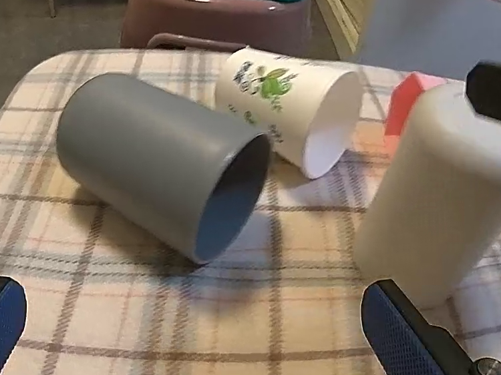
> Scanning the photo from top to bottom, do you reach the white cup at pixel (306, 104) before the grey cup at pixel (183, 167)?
yes
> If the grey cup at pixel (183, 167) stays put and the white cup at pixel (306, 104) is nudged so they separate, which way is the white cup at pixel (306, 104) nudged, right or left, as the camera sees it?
right
